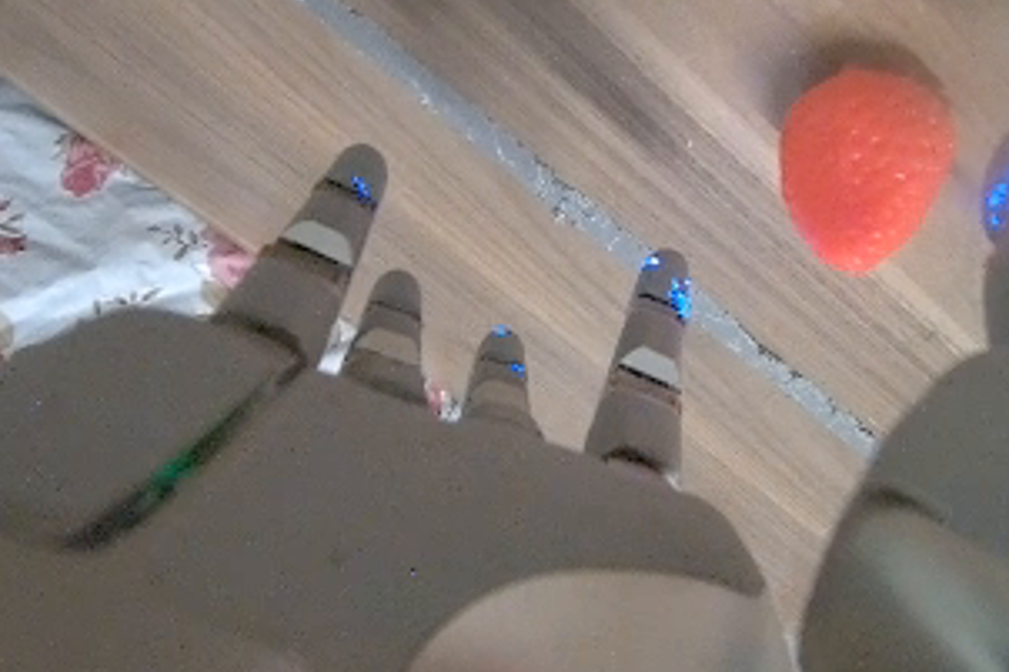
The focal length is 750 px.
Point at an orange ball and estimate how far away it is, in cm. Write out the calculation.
Location: (870, 135)
Opposite edges: (786, 123), (930, 203)
Size in pixels = √((930 - 786)² + (203 - 123)²) = 165 px
Actual size ≈ 3.6 cm
Depth = focal length × actual size / size in pixels = 750 × 3.6 / 165 = 16.4 cm
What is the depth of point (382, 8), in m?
0.245
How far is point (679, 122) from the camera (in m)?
0.227
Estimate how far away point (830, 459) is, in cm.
34.5
